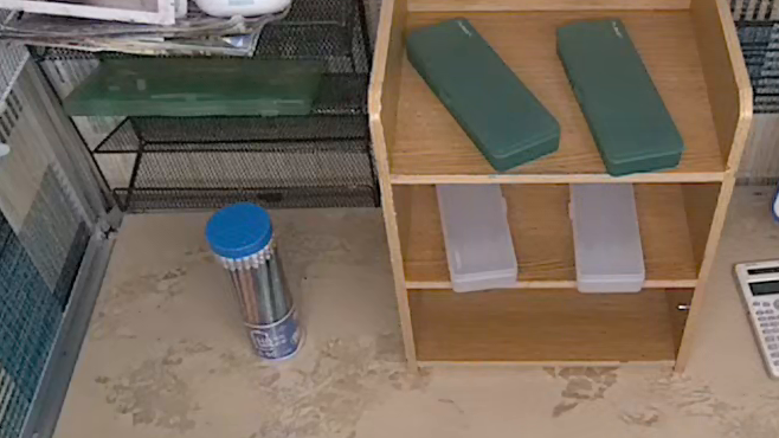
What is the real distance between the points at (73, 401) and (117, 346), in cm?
8.4
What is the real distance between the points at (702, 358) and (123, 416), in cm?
67.0
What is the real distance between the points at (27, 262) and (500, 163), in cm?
64.5
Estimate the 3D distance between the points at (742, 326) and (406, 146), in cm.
49.8
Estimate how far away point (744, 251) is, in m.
1.198
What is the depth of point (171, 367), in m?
1.064
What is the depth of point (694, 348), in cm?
103.9
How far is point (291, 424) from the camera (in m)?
1.017
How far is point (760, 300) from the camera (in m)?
1.104
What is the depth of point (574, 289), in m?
0.910
